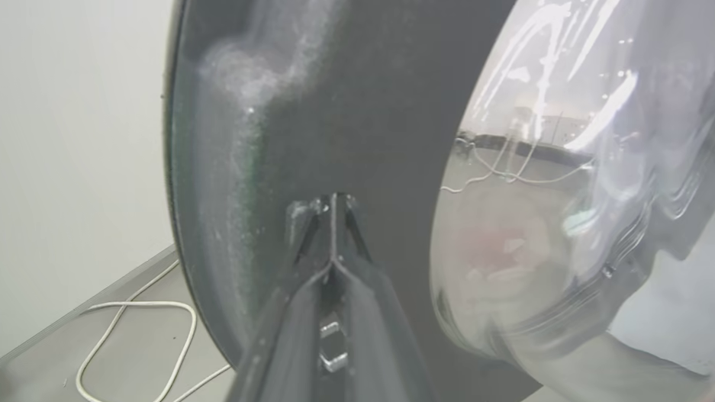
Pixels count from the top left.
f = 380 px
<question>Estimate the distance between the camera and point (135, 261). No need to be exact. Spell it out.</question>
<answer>Nine hundred twenty-one millimetres</answer>
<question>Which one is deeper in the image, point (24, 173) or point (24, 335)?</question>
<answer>Point (24, 335)</answer>
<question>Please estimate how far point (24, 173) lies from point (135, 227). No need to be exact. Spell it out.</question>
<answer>Two hundred fifty-nine millimetres</answer>
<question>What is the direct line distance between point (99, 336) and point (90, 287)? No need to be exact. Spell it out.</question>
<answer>One hundred twenty-one millimetres</answer>
